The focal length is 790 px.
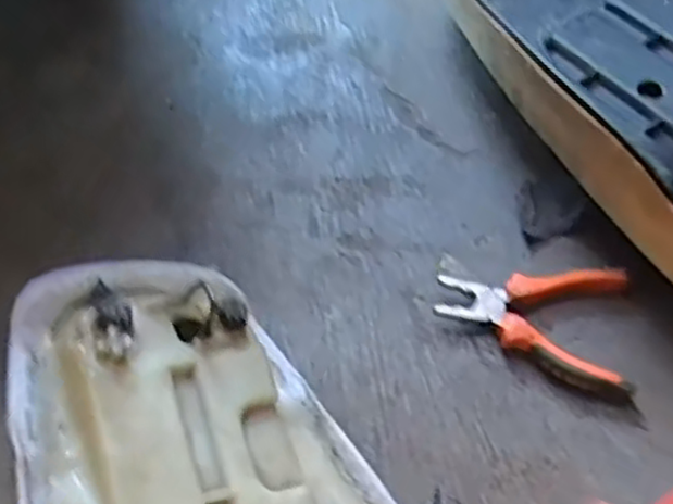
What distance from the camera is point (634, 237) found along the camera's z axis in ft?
1.95

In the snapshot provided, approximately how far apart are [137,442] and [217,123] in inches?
13.67

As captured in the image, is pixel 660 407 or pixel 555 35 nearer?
pixel 660 407

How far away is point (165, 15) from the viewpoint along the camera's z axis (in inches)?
31.62

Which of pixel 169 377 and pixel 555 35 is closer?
pixel 169 377

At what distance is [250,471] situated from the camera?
50.8 centimetres

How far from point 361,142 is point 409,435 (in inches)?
10.71

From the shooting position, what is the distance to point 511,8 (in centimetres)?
69.7

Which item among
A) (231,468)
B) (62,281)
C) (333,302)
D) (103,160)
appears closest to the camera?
(231,468)

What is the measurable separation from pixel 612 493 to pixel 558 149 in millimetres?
263

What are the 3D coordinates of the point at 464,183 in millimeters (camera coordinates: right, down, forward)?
(112, -60, 684)

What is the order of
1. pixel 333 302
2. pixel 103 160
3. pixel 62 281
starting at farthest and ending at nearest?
pixel 103 160 > pixel 333 302 > pixel 62 281

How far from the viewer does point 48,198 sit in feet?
2.28

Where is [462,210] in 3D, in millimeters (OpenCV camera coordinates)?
(108, -36, 669)

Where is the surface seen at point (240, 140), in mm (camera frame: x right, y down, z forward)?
(-88, -102, 724)

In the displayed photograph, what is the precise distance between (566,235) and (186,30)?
0.42 meters

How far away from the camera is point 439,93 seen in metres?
0.74

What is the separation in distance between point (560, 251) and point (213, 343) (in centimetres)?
29.6

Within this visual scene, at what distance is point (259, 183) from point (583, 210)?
0.922 ft

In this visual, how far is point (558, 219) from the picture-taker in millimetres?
660

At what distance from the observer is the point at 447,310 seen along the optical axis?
610 mm

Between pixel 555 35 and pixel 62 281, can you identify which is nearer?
pixel 62 281

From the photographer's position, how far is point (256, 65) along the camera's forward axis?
768 millimetres
